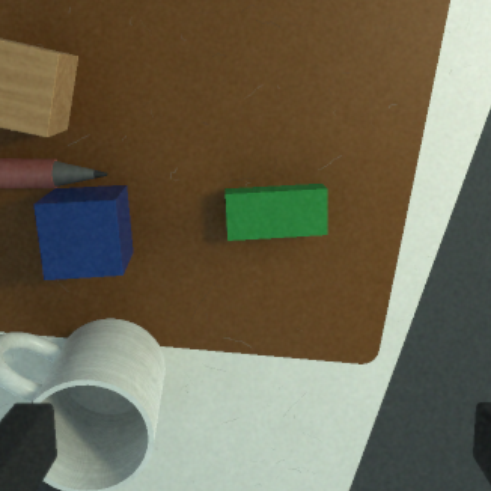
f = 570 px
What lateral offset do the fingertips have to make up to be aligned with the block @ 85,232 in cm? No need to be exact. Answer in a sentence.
Seen from the wrist camera, the block @ 85,232 is offset from the fingertips by 10 cm left.

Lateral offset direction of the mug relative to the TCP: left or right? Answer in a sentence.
Relative to the end effector, the mug falls on the left.

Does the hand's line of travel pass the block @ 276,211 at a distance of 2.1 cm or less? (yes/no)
yes

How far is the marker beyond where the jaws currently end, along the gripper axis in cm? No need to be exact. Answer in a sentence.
The approach-axis offset between the TCP and the marker is 21 cm.

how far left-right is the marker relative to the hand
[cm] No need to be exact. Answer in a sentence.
The arm's lateral step to align the jaws with the marker is 15 cm left.

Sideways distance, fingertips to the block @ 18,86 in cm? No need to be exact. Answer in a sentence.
The TCP must translate sideways to align with the block @ 18,86, by 12 cm left.

